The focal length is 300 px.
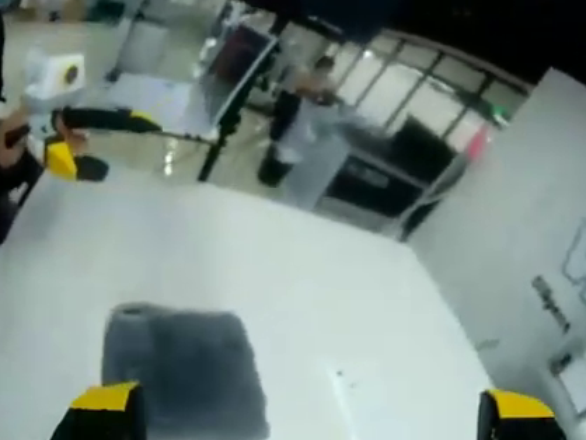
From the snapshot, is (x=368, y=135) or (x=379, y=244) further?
(x=368, y=135)

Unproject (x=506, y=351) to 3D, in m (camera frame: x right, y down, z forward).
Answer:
(1.778, 1.030, 1.815)

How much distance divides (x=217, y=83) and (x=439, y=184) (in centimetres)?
239.9

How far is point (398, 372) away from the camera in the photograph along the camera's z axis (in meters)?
0.532

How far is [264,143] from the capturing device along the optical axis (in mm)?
3133

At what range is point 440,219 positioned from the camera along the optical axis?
8.727 ft

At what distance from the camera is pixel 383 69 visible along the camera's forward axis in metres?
4.560

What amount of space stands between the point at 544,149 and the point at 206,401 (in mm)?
2894

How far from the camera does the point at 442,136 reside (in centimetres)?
345.6

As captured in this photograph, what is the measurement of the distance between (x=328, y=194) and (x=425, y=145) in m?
1.887

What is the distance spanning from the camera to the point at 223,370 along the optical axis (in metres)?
0.297

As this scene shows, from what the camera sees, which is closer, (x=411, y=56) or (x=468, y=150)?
(x=468, y=150)

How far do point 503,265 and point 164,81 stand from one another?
8.664 feet

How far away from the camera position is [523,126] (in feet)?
6.613

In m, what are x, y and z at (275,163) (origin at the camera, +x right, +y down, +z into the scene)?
(-0.148, -0.482, 2.486)

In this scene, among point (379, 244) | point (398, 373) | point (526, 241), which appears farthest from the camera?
point (526, 241)

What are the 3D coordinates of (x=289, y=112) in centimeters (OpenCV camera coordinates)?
(-4.2, -110.1, 290.8)

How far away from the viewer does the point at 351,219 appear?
267.6 cm

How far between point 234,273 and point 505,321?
2.444 metres

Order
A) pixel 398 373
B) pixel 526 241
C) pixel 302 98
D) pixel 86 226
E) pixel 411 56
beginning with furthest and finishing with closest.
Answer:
pixel 411 56 → pixel 302 98 → pixel 526 241 → pixel 398 373 → pixel 86 226

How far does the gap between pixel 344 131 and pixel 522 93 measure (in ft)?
7.883

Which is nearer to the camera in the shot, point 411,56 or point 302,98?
point 302,98

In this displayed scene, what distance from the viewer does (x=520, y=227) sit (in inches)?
78.29
